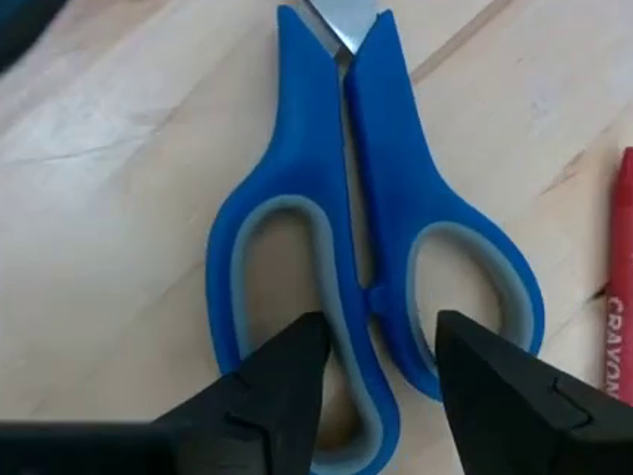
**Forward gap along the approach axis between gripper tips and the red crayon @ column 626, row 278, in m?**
0.008 metres

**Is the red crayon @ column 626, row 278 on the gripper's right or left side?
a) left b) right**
b

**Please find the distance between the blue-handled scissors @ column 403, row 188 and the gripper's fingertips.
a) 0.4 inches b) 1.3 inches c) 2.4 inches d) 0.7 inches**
b

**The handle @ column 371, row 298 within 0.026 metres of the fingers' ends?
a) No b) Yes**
b

